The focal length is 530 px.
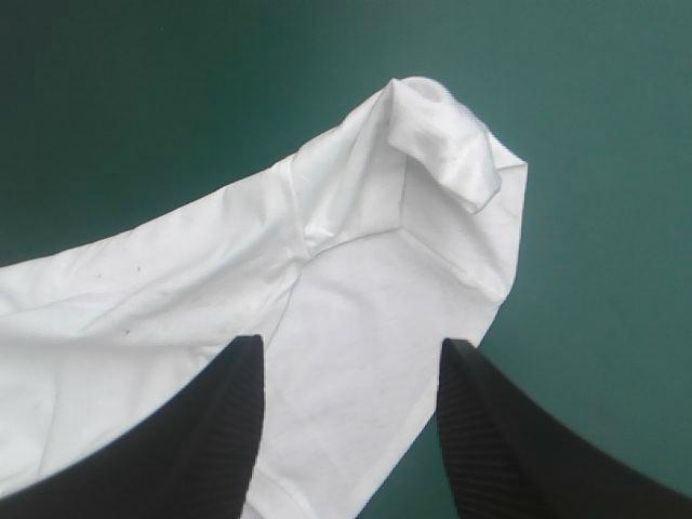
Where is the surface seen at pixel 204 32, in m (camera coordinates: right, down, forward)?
(-0.095, -0.137, 0.366)

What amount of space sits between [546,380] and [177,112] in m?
0.28

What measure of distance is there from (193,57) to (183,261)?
138 millimetres

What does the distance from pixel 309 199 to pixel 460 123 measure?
10.1cm

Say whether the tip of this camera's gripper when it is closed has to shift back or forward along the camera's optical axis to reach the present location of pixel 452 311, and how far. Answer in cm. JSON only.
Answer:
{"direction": "forward", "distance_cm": 18.9}

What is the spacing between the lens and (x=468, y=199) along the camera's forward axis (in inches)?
11.50

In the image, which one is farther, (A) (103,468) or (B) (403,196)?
(B) (403,196)

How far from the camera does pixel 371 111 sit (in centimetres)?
33.0

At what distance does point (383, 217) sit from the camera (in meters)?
0.32

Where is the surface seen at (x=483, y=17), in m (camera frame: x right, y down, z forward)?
(0.087, -0.135, 0.336)

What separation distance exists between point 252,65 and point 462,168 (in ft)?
0.53

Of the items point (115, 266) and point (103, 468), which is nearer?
point (103, 468)

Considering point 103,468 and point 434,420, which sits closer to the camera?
point 103,468

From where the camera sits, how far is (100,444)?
33.3 centimetres

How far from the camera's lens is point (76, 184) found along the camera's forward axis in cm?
36.5

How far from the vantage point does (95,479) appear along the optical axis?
0.218 feet

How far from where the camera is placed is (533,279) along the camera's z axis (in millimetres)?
310

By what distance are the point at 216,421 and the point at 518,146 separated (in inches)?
11.02

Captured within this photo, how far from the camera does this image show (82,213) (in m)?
0.36

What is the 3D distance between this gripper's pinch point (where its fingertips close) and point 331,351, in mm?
201

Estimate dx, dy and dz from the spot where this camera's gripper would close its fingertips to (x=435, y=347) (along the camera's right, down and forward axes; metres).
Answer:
(0.051, 0.033, 0.185)

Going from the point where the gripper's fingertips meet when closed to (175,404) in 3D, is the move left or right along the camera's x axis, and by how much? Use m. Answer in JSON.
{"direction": "left", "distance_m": 0.029}

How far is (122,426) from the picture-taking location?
333mm

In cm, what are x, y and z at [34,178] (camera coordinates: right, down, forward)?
(-21.3, -3.8, 37.0)

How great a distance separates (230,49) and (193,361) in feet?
0.68
